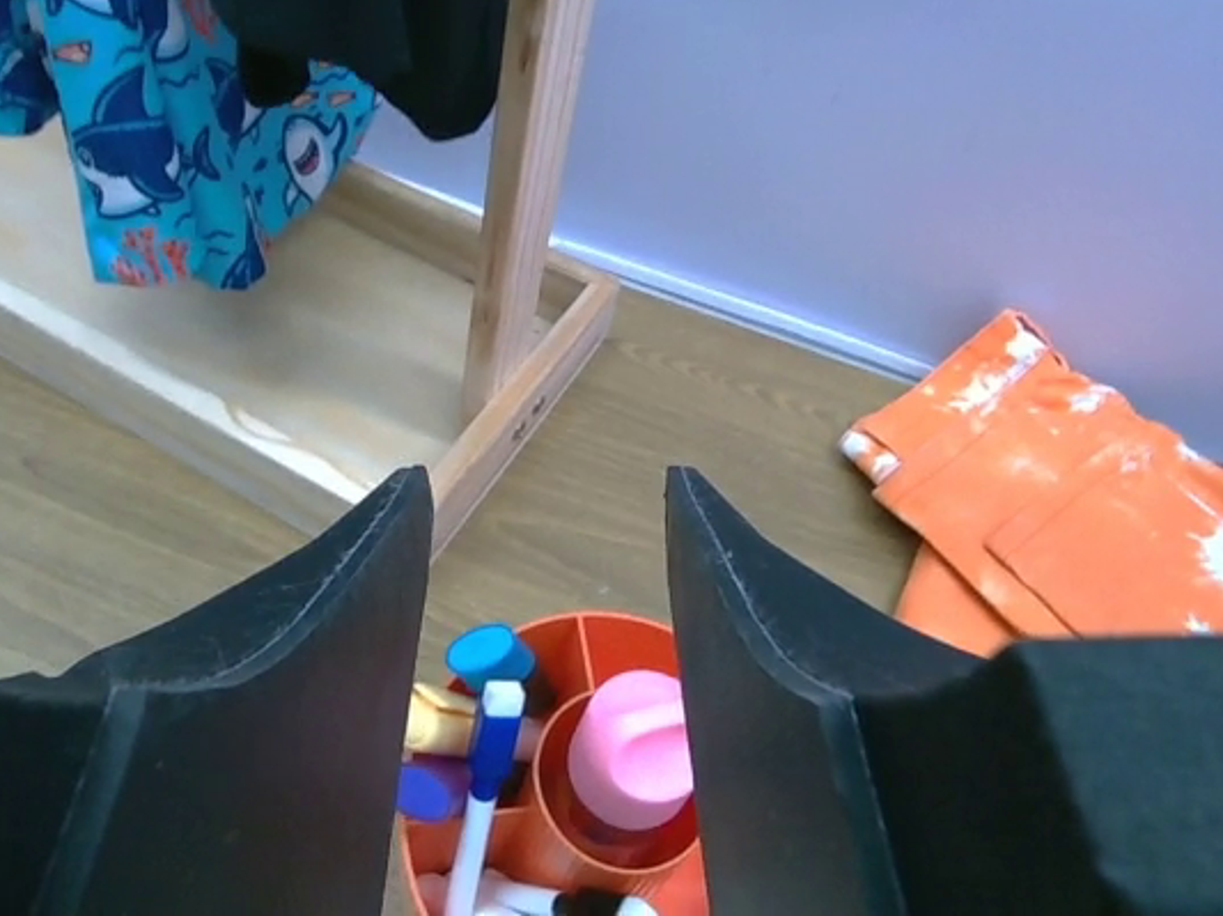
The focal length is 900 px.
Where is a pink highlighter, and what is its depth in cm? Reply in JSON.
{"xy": [629, 765], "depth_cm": 27.1}
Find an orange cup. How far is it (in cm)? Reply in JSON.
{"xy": [538, 848], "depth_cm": 30.1}
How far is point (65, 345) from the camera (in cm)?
47.9
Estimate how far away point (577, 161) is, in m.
0.651
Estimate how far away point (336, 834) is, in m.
0.092
